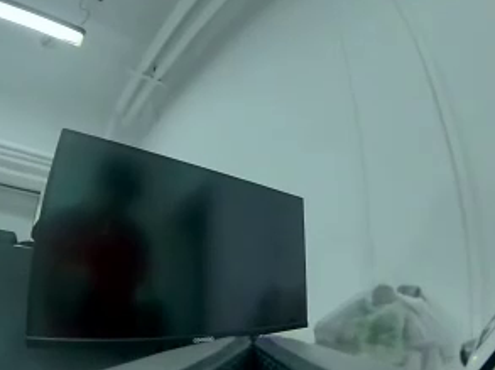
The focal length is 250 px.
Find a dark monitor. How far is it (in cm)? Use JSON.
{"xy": [147, 245], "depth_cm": 44.7}
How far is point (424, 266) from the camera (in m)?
0.626
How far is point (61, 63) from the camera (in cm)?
254.6
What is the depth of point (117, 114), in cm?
308.7
